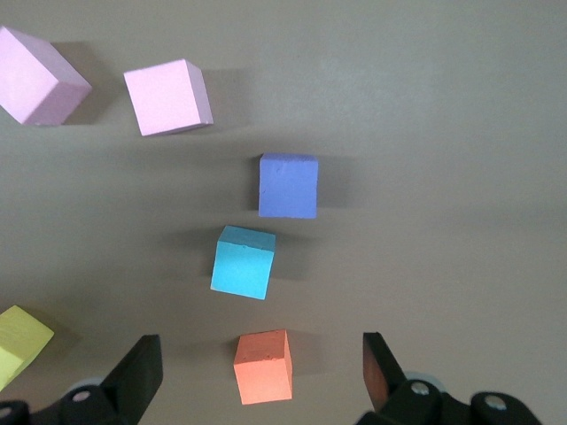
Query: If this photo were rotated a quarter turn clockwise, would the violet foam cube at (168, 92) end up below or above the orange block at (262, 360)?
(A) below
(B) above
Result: (B) above
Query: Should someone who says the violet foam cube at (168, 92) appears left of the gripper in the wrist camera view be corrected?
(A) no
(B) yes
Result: (A) no
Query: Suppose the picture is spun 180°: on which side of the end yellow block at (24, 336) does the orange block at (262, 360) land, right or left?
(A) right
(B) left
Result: (B) left
